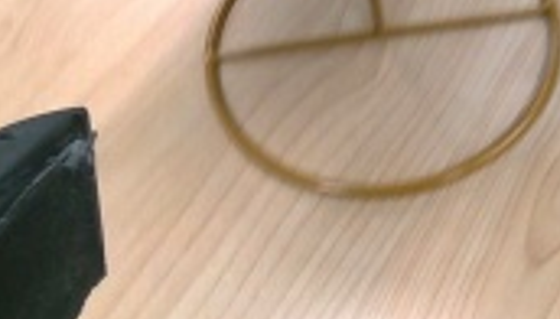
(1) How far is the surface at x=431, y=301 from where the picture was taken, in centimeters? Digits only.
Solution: 25.4
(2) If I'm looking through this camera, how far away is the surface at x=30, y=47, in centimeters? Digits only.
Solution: 35.7
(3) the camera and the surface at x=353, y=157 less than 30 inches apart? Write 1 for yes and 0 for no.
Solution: 1
